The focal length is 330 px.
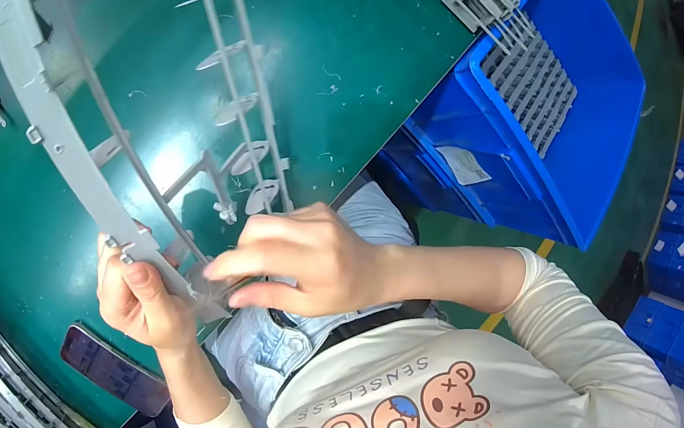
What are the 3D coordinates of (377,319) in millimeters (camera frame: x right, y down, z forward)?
(38, 110, 329)

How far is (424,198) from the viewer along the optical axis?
3.196 feet

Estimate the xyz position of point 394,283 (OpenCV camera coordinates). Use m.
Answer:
(0.040, 0.053, 0.245)

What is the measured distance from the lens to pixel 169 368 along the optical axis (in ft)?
0.74

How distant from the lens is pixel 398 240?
0.44 metres

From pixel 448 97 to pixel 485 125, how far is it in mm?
75

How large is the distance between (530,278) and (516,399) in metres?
0.16

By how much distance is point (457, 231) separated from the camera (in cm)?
146.8

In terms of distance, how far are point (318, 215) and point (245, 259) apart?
58 mm

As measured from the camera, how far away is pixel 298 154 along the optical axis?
1.146 ft

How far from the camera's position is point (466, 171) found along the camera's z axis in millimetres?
643

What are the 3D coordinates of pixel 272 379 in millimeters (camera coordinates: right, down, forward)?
(-72, 180, 317)

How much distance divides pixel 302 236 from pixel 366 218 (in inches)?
9.92

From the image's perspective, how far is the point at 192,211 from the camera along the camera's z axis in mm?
329

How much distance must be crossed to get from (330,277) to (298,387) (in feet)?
0.57

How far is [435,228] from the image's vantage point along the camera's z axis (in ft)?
4.63

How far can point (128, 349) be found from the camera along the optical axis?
0.33 m
